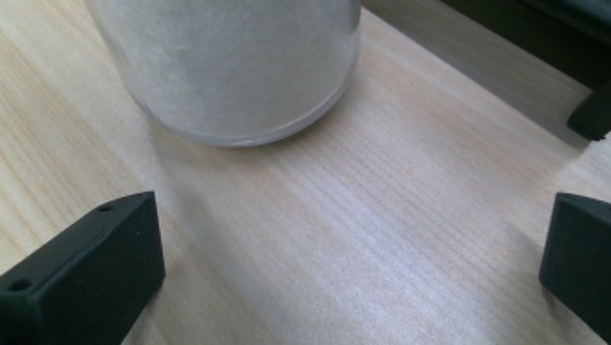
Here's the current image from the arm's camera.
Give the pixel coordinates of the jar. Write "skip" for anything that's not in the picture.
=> <232, 46>
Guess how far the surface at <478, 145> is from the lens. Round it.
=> ~16 cm.
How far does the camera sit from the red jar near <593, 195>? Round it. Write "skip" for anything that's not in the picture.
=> skip
